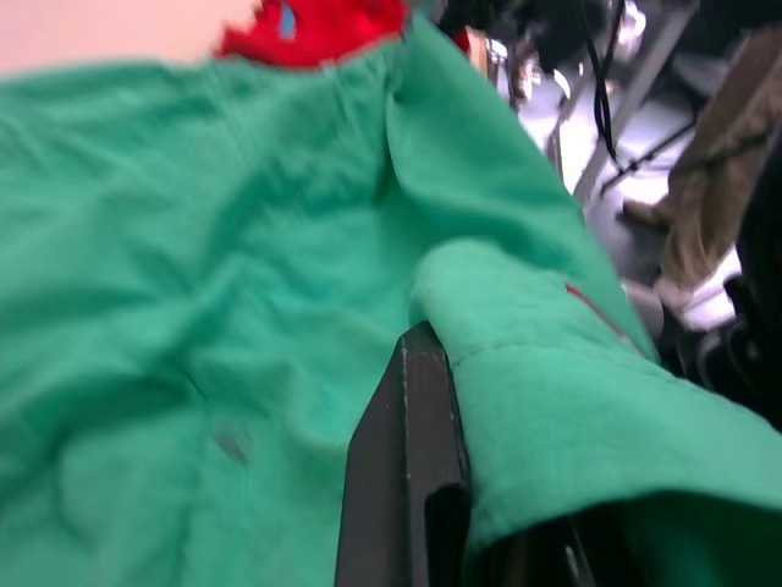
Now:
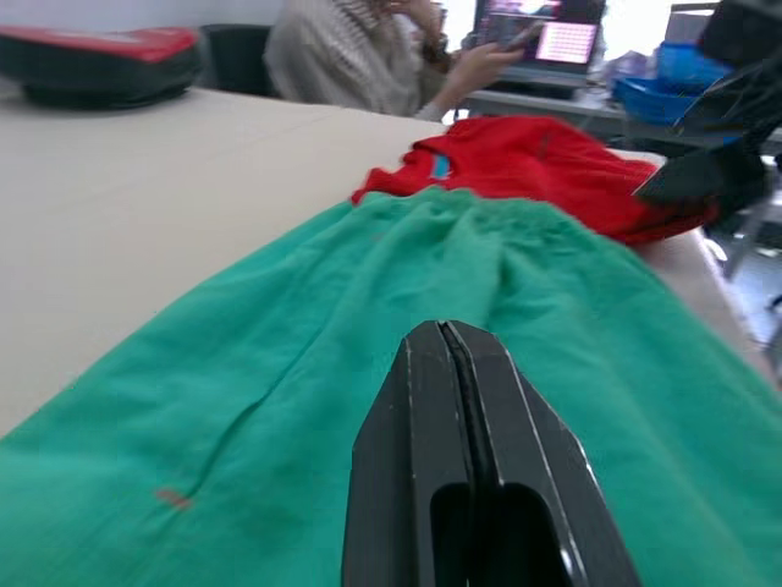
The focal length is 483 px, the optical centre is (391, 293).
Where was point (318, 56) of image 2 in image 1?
out of view
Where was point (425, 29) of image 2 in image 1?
out of view
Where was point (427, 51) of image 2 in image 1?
out of view
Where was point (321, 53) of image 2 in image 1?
out of view
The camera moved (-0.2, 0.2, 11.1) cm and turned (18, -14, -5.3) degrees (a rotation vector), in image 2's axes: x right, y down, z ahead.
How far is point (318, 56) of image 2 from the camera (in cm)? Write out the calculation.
In image 1: out of view, so can't triangulate
Estimated depth ≈ 93.6 cm
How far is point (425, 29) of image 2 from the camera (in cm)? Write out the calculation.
In image 1: out of view, so can't triangulate
Estimated depth ≈ 103.4 cm
